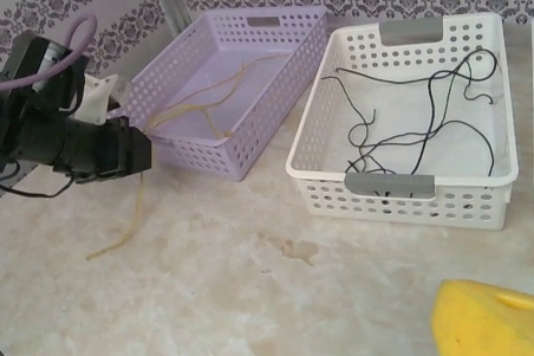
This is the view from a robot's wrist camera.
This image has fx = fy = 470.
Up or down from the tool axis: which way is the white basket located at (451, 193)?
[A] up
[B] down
B

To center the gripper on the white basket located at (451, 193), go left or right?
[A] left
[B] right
B

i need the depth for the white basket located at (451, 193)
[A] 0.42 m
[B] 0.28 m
A

